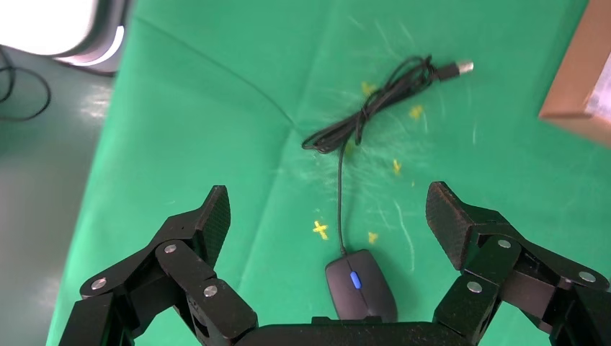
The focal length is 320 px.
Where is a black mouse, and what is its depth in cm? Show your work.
Location: (362, 295)
Edges: (332, 300), (386, 283)
Span in the image = √((386 - 332)² + (300 - 283)²) = 57 px
Physical span ≈ 5.6 cm
Distance = focal length × physical span / span in the image = 320 × 5.6 / 57 = 31.4 cm
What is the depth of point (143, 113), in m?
0.255
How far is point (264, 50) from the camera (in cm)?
26.4
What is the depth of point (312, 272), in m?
0.311
